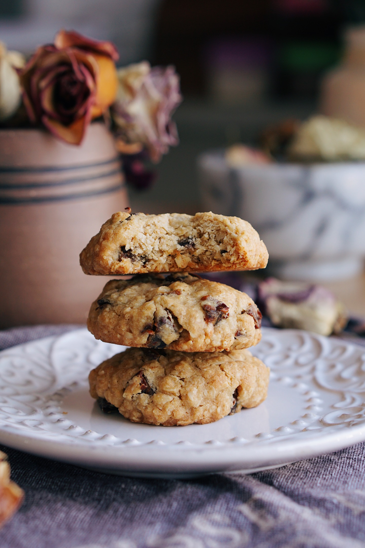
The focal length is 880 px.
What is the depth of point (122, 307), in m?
0.318
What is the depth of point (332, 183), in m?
0.530
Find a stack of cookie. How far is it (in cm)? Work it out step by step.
Location: (175, 318)
Edge pixels: (163, 215), (186, 423)
Span in the image = √((186 − 163)² + (423 − 215)²) = 209 px
Real span ≈ 7.6 cm
Distance from the camera = focal length × real span ÷ span in the image = 880 × 7.6 ÷ 209 = 32.0 cm
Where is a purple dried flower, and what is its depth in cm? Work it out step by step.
Location: (146, 108)
Edge pixels: (145, 61), (153, 161)
Span in the image = √((153 − 145)² + (161 − 61)²) = 100 px
Real span ≈ 5.1 cm
Distance from the camera = focal length × real span ÷ span in the image = 880 × 5.1 ÷ 100 = 44.9 cm
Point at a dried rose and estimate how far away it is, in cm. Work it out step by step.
Location: (69, 84)
Edge pixels: (47, 128), (91, 40)
Span in the image = √((91 − 47)² + (128 − 40)²) = 98 px
Real span ≈ 4.5 cm
Distance from the camera = focal length × real span ÷ span in the image = 880 × 4.5 ÷ 98 = 40.4 cm
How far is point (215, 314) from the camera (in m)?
0.313
